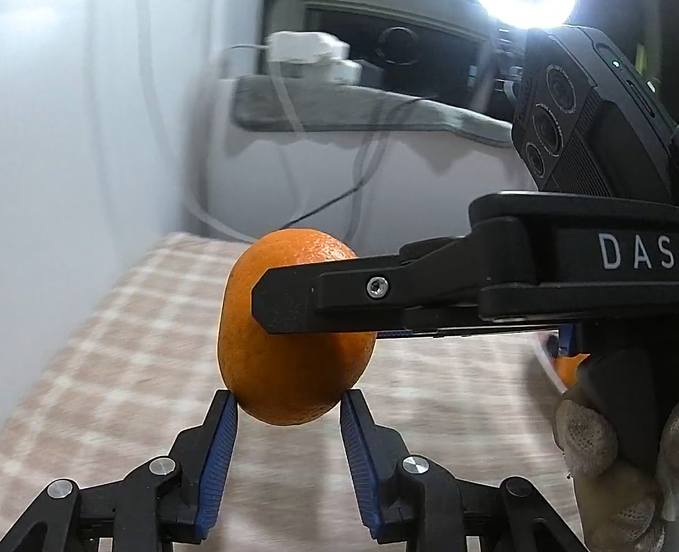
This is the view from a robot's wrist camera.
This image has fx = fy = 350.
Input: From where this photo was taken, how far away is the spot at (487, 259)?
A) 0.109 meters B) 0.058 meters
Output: B) 0.058 meters
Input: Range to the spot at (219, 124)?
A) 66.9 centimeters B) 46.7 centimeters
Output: B) 46.7 centimeters
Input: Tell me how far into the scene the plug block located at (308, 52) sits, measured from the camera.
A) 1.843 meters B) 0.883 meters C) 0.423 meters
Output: C) 0.423 meters
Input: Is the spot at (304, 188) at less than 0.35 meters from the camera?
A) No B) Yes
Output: A) No
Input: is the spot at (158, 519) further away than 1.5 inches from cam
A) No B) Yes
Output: B) Yes
